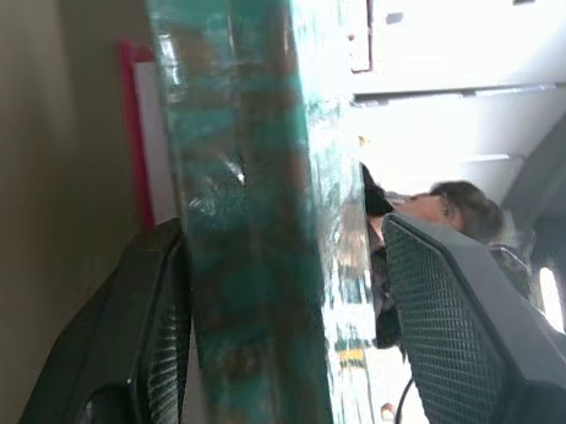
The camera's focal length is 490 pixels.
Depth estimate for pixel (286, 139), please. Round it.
~7 centimetres.
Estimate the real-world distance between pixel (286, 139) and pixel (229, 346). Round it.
~3 centimetres.
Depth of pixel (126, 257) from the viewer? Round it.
~8 centimetres.
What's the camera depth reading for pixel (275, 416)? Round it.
~8 centimetres.
